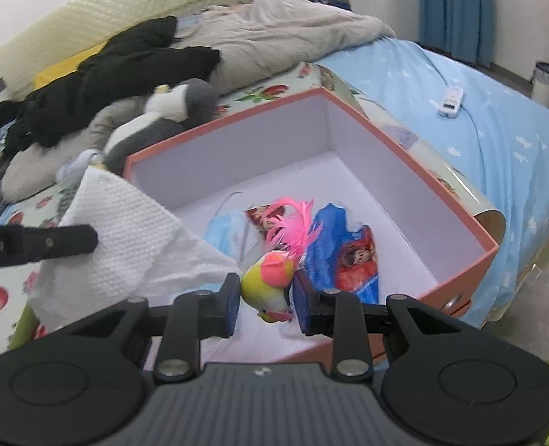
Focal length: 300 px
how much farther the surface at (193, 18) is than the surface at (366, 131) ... 677 mm
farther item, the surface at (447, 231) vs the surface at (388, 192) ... The surface at (388, 192)
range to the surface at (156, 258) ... 195 mm
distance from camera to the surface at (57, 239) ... 136 mm
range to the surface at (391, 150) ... 307 mm
